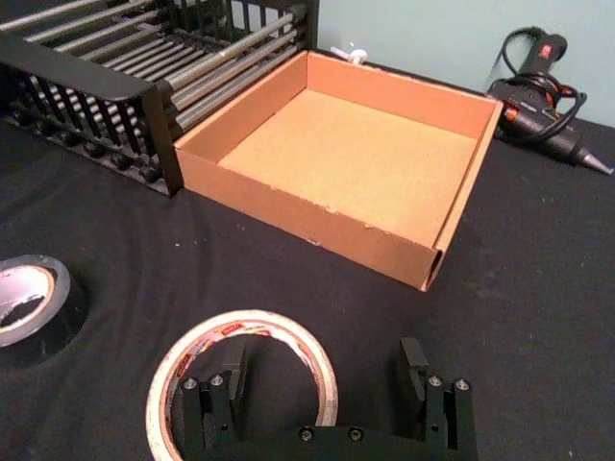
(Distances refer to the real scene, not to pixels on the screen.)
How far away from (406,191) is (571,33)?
0.800 feet

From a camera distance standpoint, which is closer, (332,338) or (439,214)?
(332,338)

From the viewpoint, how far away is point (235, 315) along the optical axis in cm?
21.6

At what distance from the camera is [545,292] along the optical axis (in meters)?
0.239

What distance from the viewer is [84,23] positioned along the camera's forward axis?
1.238ft

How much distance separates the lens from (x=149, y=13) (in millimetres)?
441

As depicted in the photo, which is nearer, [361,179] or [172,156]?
[172,156]

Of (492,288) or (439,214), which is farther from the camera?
(439,214)

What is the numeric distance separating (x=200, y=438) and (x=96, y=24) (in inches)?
16.89

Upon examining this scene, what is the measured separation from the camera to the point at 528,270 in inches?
9.90

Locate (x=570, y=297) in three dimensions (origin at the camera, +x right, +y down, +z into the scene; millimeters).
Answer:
(165, 39, 237)

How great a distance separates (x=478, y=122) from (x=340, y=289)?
0.734 ft

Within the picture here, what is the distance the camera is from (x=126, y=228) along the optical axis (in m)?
0.270

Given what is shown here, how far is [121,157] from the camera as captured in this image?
0.301m

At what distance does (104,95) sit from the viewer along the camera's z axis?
22.3 centimetres

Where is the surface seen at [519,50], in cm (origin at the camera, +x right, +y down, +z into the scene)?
(21.9, -19.4, 39.1)

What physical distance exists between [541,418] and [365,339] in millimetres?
94
